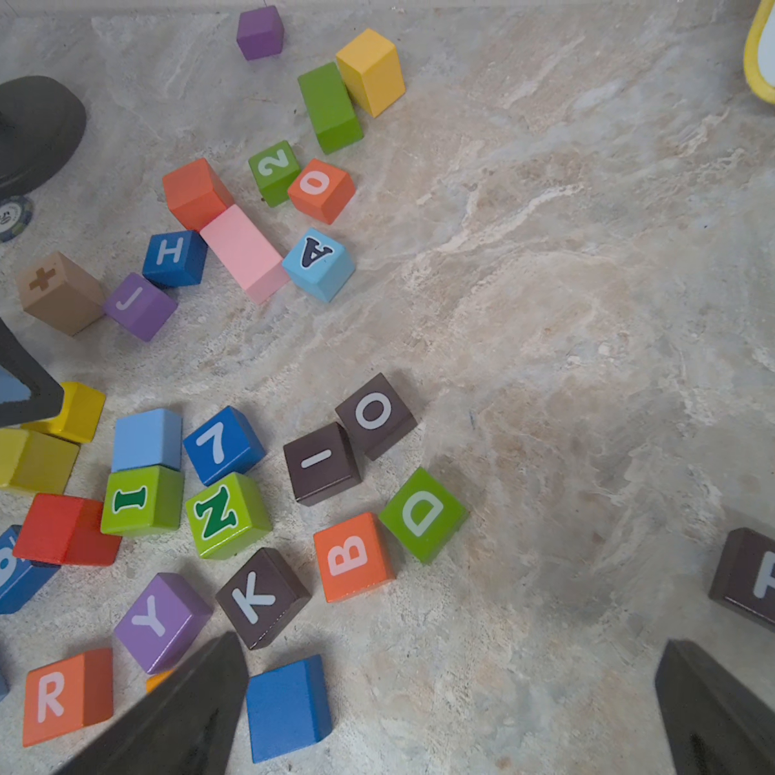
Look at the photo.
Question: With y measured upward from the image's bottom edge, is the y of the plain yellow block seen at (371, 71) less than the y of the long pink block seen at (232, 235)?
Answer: no

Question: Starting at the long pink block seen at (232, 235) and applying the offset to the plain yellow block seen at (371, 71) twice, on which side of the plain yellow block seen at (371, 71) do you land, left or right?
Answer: right

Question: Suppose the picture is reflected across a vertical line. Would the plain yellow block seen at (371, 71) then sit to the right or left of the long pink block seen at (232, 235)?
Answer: left

